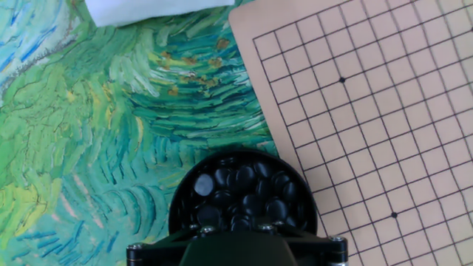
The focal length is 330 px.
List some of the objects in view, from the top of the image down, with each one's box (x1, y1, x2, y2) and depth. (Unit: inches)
beige go board: [230, 0, 473, 266], 13.2 in
black bowl: [169, 150, 317, 234], 12.0 in

